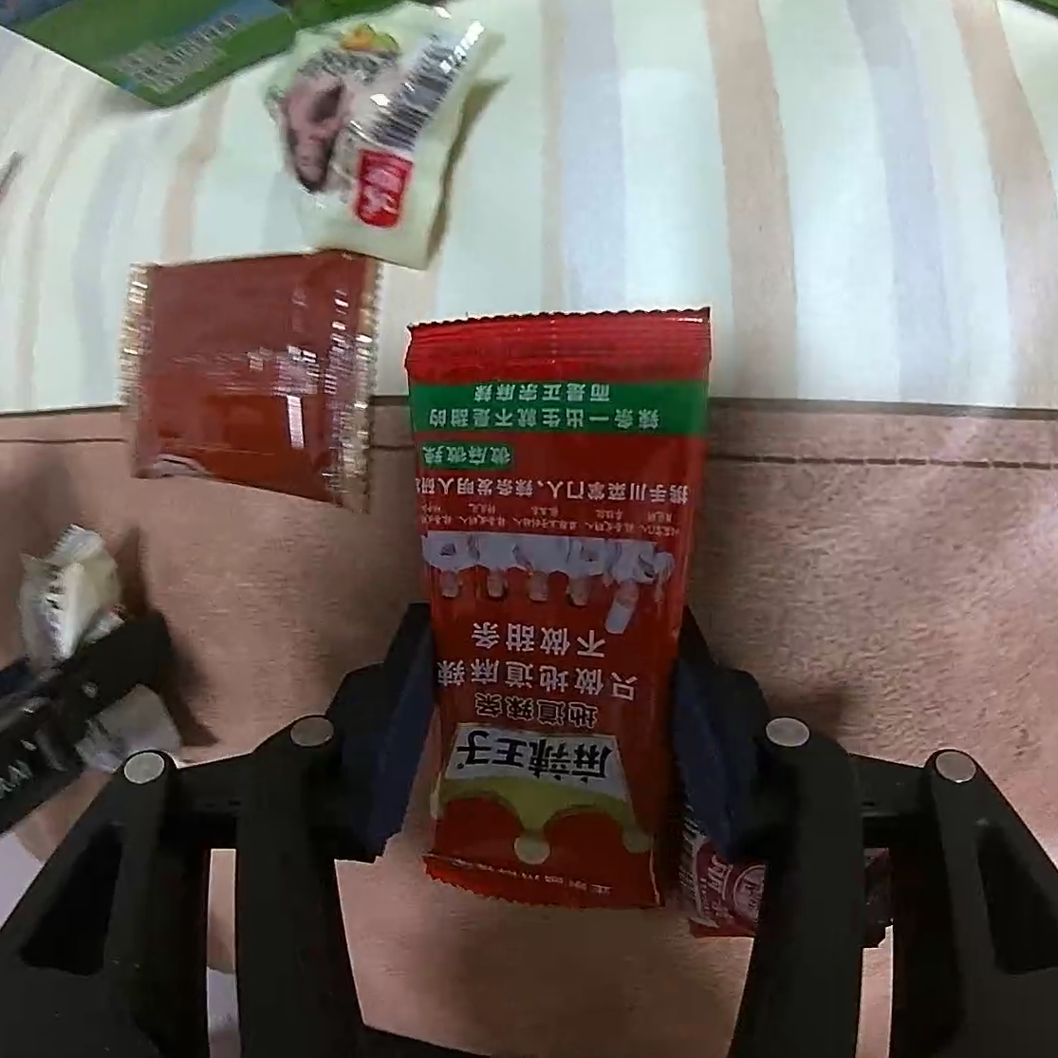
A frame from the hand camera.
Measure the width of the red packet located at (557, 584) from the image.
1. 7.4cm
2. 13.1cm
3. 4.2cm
3.
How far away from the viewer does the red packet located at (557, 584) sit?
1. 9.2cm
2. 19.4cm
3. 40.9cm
1.
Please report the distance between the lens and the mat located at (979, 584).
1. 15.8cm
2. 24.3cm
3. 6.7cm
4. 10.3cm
4.
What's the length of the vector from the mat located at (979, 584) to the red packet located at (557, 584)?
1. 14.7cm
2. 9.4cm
2.
